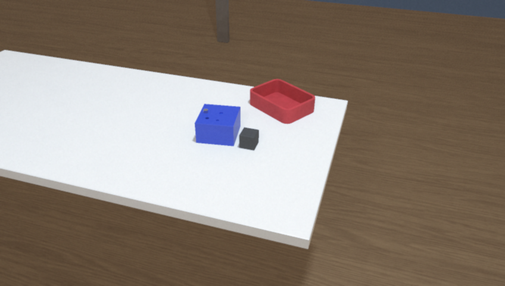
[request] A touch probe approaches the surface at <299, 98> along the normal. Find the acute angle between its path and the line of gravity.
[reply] 89°
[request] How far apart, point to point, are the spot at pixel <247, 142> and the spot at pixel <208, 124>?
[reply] 11 centimeters
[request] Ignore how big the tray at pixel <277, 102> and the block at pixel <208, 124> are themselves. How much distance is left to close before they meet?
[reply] 10 centimeters
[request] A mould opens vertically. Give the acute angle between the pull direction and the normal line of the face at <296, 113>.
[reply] 90°
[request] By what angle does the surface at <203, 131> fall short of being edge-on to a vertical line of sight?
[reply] 0°
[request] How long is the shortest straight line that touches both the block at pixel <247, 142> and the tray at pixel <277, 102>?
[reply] 12 centimeters
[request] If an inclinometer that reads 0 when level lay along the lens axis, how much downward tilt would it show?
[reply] 34°
